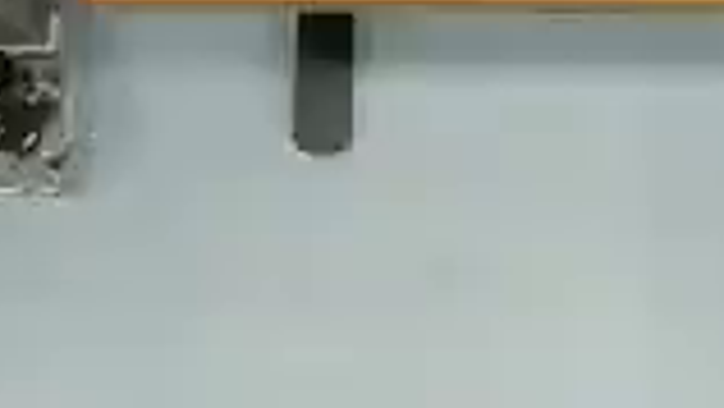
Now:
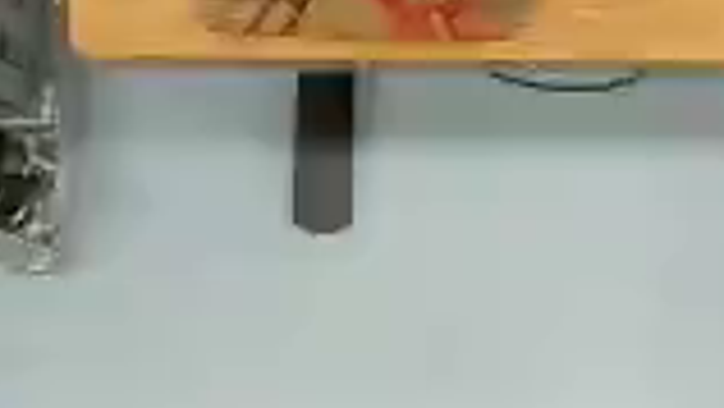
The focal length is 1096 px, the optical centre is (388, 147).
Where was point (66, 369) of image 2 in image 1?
[79, 286]
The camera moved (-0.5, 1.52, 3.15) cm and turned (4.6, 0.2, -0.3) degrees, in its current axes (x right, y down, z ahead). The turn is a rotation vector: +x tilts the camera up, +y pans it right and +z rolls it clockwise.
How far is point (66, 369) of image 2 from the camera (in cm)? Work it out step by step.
Match in image 1: (79, 286)
Lens distortion: small
With the camera's turn undone = (79, 286) rotated by (-4.6, -0.2, 0.3) degrees = (70, 375)
Parallax in y = 375 - 369 = 6 px, too small to triangulate
Depth ~ 125.3 cm
